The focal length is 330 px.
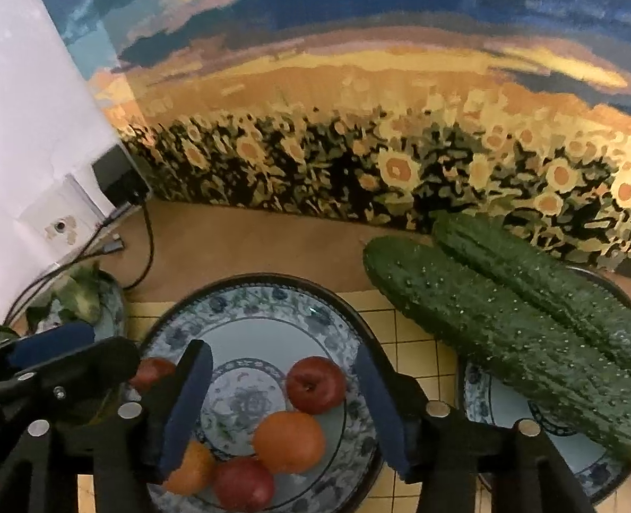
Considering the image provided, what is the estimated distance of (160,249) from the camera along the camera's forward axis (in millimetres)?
297

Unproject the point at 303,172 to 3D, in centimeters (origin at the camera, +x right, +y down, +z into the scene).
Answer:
(-0.8, -6.2, 23.6)

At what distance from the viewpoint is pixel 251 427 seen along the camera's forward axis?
0.553 feet

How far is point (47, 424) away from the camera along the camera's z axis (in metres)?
0.054

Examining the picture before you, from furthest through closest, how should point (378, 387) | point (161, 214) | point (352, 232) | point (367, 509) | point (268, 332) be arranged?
point (161, 214) > point (352, 232) > point (268, 332) > point (367, 509) > point (378, 387)

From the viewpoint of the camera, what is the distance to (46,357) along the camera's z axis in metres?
0.137

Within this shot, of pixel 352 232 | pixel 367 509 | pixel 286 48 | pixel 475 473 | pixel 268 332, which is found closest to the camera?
pixel 475 473

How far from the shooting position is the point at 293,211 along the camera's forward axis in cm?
27.6

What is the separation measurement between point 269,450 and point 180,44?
0.249 m

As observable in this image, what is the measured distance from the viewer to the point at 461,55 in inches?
4.93

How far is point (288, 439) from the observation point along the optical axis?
13.3cm

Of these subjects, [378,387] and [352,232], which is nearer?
[378,387]

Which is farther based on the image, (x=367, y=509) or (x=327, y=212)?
(x=327, y=212)

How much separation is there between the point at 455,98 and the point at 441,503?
170mm

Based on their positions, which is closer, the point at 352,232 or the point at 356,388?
the point at 356,388

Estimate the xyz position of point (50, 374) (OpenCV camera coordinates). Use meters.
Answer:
(-0.092, 0.042, 0.081)

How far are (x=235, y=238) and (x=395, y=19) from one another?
0.709 ft

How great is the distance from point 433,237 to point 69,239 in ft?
1.248

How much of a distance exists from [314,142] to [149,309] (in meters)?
0.189

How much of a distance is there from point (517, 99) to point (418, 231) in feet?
0.410

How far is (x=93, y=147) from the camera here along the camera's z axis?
28.1 centimetres

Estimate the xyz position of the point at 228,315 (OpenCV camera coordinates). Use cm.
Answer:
(-6.0, 4.1, 21.7)

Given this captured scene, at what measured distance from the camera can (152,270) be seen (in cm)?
28.2
